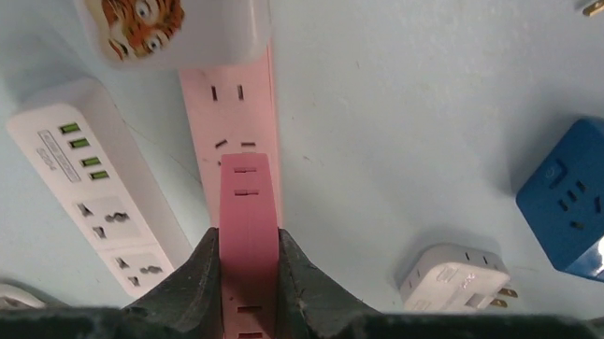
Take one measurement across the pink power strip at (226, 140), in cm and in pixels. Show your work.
True span ≈ 4.4 cm
Opposite edges: (194, 144), (278, 136)
Span in pixels = √((278 - 194)² + (144 - 136)²) = 84 px
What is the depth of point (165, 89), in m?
0.223
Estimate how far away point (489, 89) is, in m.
0.202
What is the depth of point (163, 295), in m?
0.086
